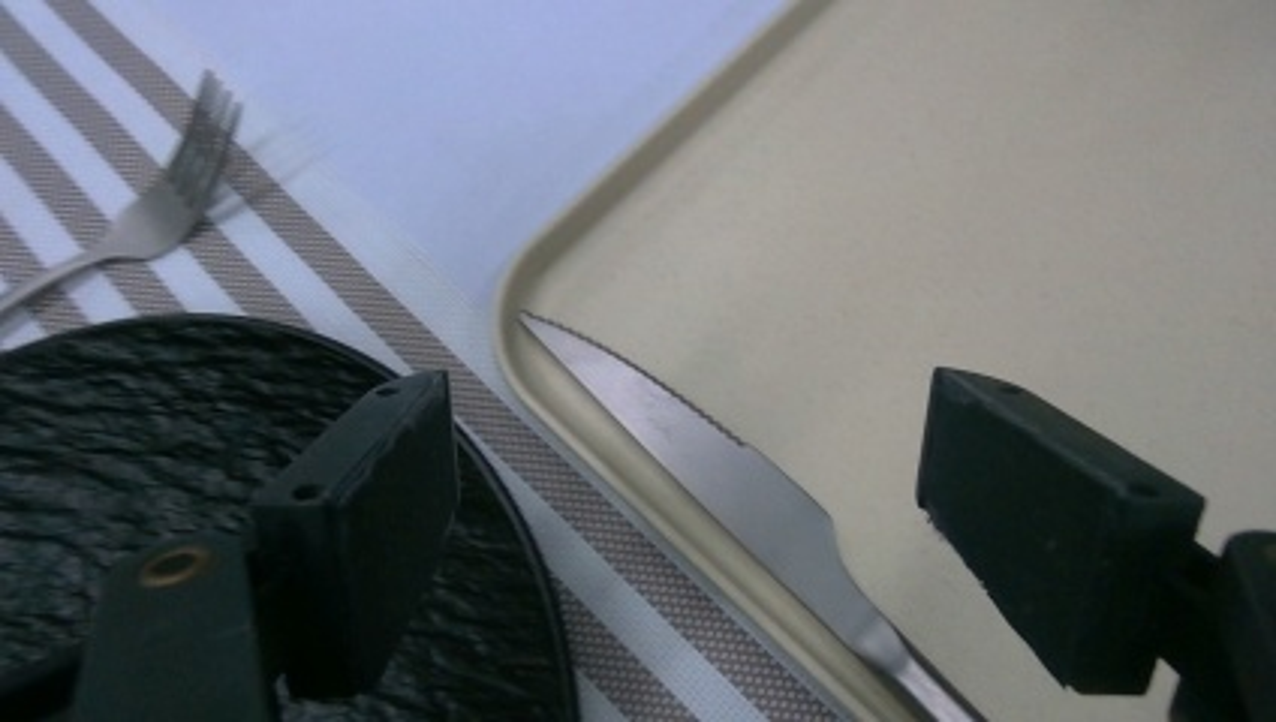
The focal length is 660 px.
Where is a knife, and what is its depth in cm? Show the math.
Position in the image: (708, 464)
Opposite edges: (737, 533), (788, 478)
Span in pixels = sqrt((788 - 737)^2 + (533 - 478)^2) = 75 px
Real span ≈ 2.0 cm
Depth = focal length * real span / span in pixels = 660 * 2.0 / 75 = 17.6 cm
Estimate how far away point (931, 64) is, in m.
0.215
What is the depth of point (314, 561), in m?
0.066
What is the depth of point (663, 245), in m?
0.197
